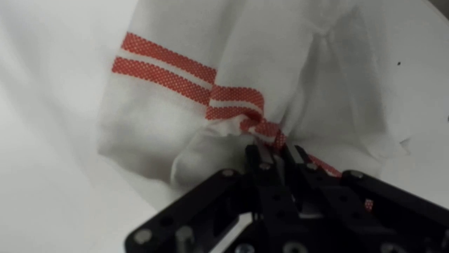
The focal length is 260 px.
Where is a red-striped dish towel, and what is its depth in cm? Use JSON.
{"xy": [236, 70], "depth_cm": 14.5}
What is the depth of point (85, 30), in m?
0.139
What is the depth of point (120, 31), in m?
0.141
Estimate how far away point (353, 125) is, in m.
0.165
